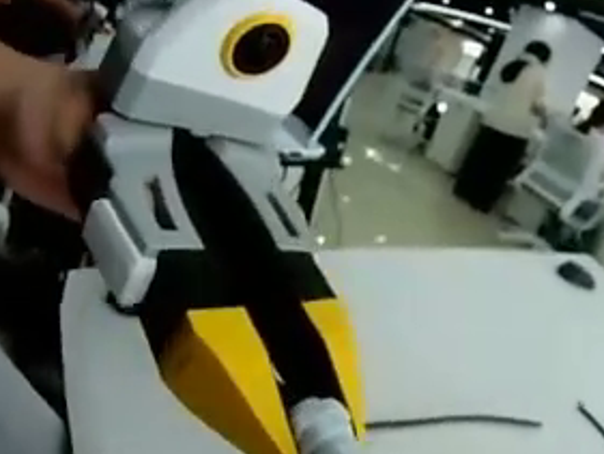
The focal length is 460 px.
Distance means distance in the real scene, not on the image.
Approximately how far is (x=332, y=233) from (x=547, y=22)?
452.5 centimetres

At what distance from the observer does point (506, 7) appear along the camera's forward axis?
17.156ft

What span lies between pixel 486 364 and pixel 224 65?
0.50 m

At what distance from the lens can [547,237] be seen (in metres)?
2.97

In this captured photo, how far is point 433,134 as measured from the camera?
4.24 m

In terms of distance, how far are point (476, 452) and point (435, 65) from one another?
18.389 ft

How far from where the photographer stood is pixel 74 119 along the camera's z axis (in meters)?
0.16

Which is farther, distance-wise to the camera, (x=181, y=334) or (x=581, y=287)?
(x=581, y=287)

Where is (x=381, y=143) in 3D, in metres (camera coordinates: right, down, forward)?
(0.745, -0.845, 4.425)

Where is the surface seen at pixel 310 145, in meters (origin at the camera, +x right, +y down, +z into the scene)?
(0.008, -0.107, 0.591)

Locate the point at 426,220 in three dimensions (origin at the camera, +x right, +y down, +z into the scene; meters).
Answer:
(0.843, -0.059, 3.055)

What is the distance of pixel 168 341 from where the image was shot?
11.7 centimetres

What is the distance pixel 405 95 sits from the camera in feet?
15.87

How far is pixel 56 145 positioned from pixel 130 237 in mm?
78

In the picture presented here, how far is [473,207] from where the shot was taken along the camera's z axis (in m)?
3.59

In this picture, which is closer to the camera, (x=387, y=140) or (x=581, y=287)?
(x=581, y=287)

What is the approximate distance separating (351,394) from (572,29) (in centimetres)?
625.4

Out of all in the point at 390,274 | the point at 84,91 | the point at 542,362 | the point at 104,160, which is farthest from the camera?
the point at 390,274

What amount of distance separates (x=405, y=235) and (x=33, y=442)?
2624mm

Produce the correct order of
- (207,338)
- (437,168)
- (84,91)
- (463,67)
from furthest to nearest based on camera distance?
(463,67) > (437,168) > (84,91) > (207,338)

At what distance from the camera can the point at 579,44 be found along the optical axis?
4749mm

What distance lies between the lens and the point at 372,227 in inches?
107.54
